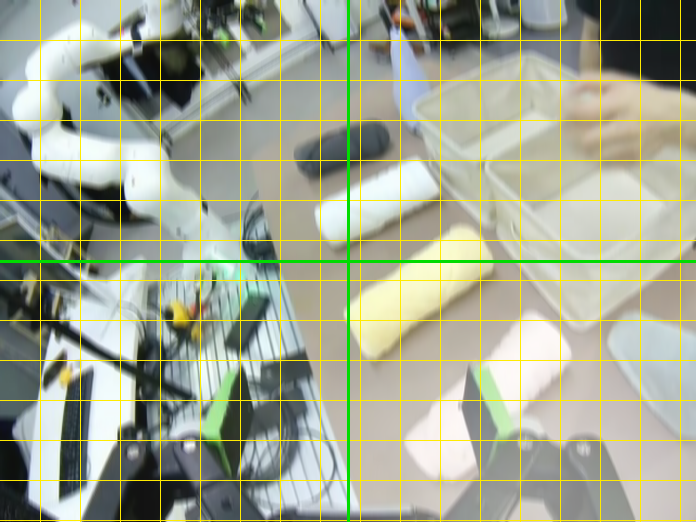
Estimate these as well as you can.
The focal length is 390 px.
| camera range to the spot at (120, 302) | 1.050 m |
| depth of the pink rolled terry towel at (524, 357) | 0.399 m |
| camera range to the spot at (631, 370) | 0.374 m |
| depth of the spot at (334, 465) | 0.634 m |
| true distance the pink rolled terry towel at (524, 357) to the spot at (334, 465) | 0.405 m |
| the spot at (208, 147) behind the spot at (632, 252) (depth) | 3.164 m |
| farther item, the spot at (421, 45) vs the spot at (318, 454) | The spot at (421, 45) |
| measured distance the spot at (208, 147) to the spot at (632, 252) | 3.767 m |
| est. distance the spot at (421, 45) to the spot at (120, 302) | 3.059 m |
